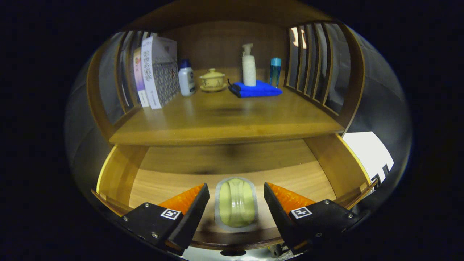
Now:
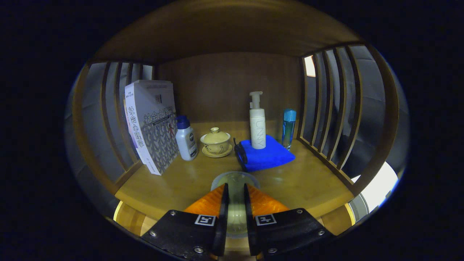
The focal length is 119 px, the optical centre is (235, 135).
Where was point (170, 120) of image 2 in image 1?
[172, 65]
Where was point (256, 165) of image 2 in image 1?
[249, 92]
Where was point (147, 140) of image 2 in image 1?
[155, 74]
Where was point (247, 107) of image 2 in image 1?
[240, 56]
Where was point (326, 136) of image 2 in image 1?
[307, 82]
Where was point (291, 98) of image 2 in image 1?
[278, 54]
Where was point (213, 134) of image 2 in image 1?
[210, 73]
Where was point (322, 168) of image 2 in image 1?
[307, 104]
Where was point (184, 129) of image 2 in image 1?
[186, 68]
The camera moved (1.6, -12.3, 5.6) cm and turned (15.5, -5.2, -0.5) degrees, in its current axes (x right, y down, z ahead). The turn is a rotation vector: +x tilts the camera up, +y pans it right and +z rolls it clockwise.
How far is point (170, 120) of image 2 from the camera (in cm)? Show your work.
Match in image 1: (172, 65)
Lens distortion: too large to triangulate
Depth: about 30.5 cm
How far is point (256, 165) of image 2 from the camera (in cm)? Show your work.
Match in image 1: (249, 92)
Lens distortion: too large to triangulate
Depth: about 26.8 cm
